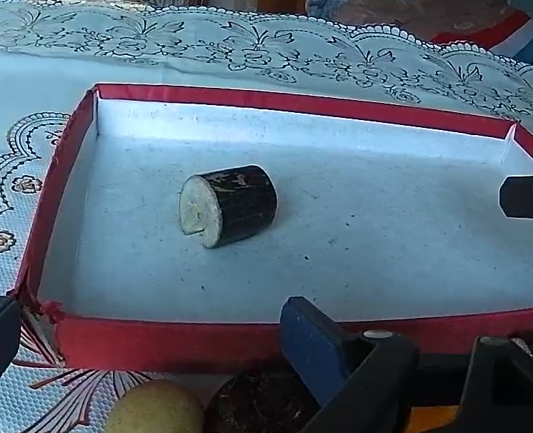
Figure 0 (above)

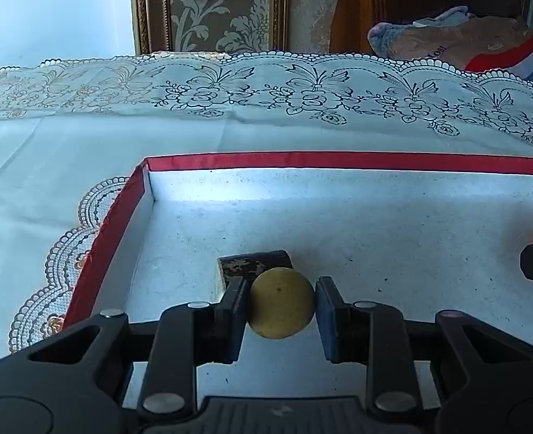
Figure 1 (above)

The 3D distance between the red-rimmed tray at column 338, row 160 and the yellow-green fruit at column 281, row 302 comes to 148mm.
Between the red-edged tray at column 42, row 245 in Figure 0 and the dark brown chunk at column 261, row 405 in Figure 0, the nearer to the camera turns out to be the dark brown chunk.
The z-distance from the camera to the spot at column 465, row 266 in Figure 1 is 224mm.
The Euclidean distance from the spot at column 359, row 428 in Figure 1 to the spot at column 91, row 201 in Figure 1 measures 262mm.
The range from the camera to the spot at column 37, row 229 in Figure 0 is 190mm.
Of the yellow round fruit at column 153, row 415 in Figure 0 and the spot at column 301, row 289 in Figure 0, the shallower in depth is the yellow round fruit at column 153, row 415 in Figure 0.
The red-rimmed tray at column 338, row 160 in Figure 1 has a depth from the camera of 263mm.
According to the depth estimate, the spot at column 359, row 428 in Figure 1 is 55mm from the camera.
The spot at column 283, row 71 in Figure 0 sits 472mm from the camera.
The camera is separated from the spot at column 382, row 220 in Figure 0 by 298mm.
